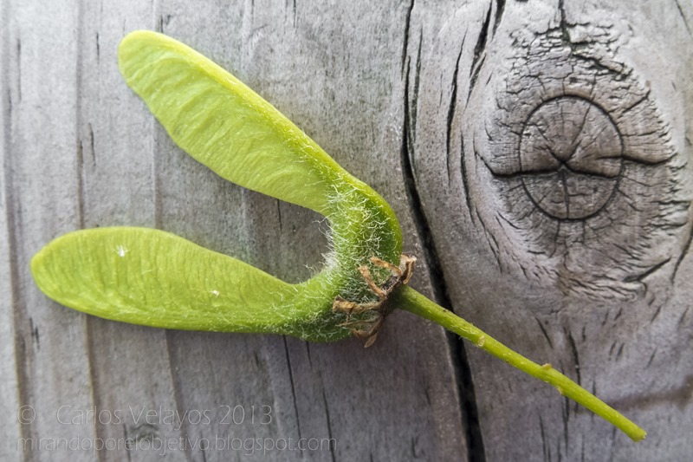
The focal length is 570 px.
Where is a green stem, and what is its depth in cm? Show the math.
Pixel: (513, 357)
Edge pixels: (395, 291), (644, 433)
Apparent size = sqrt((644 - 395)^2 + (433 - 291)^2) = 287 px
True size ≈ 2.7 cm
Distance from the camera = focal length * true size / apparent size = 570 * 2.7 / 287 = 5.4 cm
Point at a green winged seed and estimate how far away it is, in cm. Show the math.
Pixel: (230, 283)
Edge pixels: (122, 70), (642, 430)
Apparent size = sqrt((642 - 122)^2 + (430 - 70)^2) = 632 px
True size ≈ 6.3 cm
Distance from the camera = focal length * true size / apparent size = 570 * 6.3 / 632 = 5.7 cm
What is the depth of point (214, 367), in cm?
6.1
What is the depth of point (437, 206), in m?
0.060
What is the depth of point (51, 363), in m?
0.061
